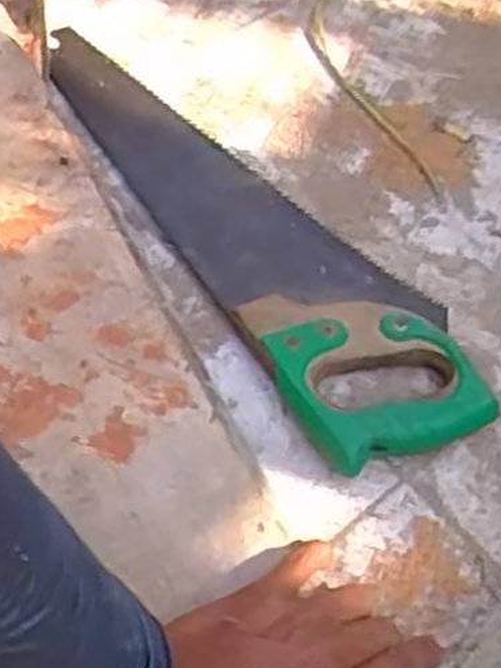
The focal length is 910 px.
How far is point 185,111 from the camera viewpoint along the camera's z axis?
768mm

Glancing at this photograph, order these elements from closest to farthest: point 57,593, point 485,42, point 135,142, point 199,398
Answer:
point 57,593 → point 199,398 → point 135,142 → point 485,42

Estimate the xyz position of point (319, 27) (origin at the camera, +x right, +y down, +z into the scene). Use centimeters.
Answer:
(6.2, -27.9, 82.8)

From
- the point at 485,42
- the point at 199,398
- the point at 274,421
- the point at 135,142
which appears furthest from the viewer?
the point at 485,42

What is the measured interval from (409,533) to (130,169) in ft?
1.164

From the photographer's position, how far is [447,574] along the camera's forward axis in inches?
21.86

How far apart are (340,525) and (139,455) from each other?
0.141m

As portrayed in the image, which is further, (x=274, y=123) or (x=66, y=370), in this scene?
(x=274, y=123)

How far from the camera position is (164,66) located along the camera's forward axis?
80.3 cm

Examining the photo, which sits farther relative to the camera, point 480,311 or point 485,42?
point 485,42

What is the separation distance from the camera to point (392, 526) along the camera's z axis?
1.871 ft

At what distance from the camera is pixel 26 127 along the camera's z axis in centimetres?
65.5

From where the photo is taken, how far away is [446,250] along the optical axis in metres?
0.689

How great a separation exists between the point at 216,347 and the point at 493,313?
19.9cm

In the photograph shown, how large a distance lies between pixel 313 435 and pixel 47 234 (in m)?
0.220

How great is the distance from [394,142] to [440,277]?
0.449 ft

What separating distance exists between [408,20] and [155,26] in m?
0.232

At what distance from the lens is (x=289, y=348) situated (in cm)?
60.7

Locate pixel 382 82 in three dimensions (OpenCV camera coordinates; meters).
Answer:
(0.114, -0.218, 0.792)

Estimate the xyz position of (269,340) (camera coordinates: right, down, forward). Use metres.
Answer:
(0.012, 0.004, 0.613)

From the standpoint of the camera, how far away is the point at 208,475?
0.509 m

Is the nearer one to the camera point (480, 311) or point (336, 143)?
point (480, 311)

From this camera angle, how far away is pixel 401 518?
574mm
